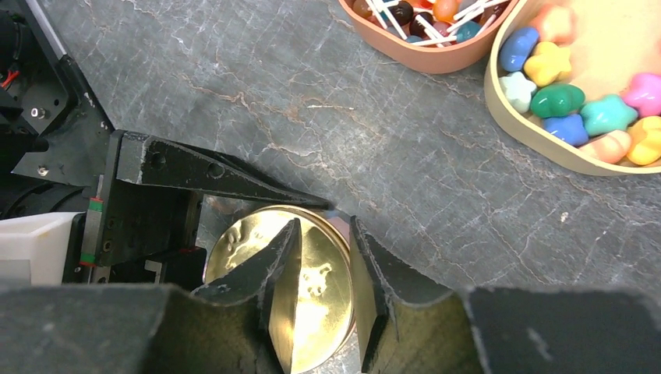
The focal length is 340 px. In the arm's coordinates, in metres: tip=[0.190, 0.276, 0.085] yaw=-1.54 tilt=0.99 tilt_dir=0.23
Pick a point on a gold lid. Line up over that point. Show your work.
Gold lid: at (324, 308)
Going straight down, the gripper lands at: (361, 221)
Gap right in the image: about -0.003 m
Gap up in the image: about -0.039 m
Image right, in the arm's axes = (cos(yaw), sin(yaw)) = (cos(-1.54), sin(-1.54)) = (0.031, -1.000)
Image up, in the arm's axes = (-sin(yaw), cos(yaw)) = (1.000, 0.031)
Move = gap right * image right + gap up * image up = -0.003 * (0.031, -1.000) + (-0.039) * (1.000, 0.031) = (-0.039, 0.002) m
Target = tip + move = (0.190, 0.276) + (-0.039, 0.002) = (0.151, 0.278) m
Length of the move = sqrt((-0.039)^2 + 0.002^2) = 0.039 m
Lined up to begin with (within 0.02 m)? 0.039 >= 0.02, so no
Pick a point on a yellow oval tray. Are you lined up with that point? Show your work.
Yellow oval tray: at (616, 52)
Going straight down, the gripper lands at: (361, 221)
Gap right in the image: about 0.142 m
Gap up in the image: about 0.091 m
Image right, in the arm's axes = (cos(yaw), sin(yaw)) = (cos(-1.54), sin(-1.54)) = (0.031, -1.000)
Image up, in the arm's axes = (-sin(yaw), cos(yaw)) = (1.000, 0.031)
Move = gap right * image right + gap up * image up = 0.142 * (0.031, -1.000) + 0.091 * (1.000, 0.031) = (0.095, -0.139) m
Target = tip + move = (0.190, 0.276) + (0.095, -0.139) = (0.285, 0.137) m
Length of the move = sqrt(0.095^2 + (-0.139)^2) = 0.168 m
Lined up (within 0.02 m)? 0.168 >= 0.02, so no
